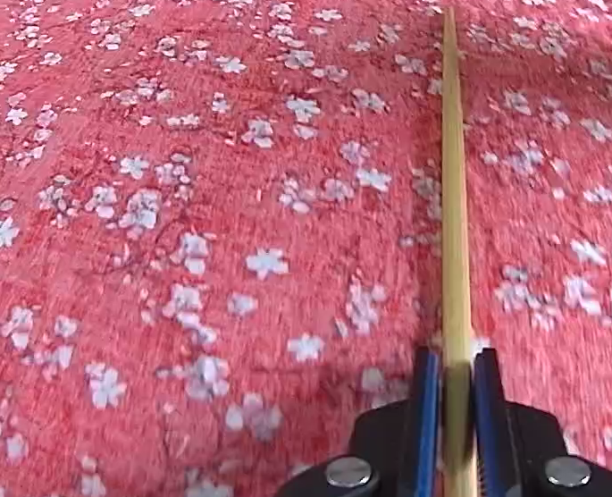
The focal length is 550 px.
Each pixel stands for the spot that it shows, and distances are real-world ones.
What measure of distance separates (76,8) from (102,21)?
0.087 feet

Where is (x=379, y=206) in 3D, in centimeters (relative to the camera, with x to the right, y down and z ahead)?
(2.1, -1.2, 16.0)

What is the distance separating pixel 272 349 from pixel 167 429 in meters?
0.03

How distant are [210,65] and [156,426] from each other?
13.8cm

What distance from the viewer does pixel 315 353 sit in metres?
0.13

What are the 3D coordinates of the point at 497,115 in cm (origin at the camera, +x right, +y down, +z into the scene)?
(6.7, -4.8, 18.5)

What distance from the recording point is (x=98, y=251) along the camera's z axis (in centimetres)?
15.4

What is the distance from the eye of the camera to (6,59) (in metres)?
0.22

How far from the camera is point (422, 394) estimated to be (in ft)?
0.31

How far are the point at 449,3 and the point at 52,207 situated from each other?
193mm

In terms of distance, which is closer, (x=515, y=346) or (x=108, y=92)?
(x=515, y=346)

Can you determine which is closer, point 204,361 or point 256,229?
point 204,361

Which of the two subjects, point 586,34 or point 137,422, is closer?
point 137,422

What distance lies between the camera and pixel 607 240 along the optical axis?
0.15 metres

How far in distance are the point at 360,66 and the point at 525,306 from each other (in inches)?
4.49

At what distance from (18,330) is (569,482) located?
0.456 feet

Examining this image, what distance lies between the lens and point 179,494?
113 millimetres

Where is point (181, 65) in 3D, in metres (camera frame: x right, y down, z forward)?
(-0.052, -0.070, 0.206)

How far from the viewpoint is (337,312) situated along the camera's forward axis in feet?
0.46

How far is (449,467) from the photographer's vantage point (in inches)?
4.32

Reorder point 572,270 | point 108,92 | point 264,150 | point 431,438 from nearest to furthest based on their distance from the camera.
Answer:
1. point 431,438
2. point 572,270
3. point 264,150
4. point 108,92

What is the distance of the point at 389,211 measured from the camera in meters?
0.16

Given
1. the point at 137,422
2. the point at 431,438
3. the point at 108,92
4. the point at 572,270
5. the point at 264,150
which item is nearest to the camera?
the point at 431,438
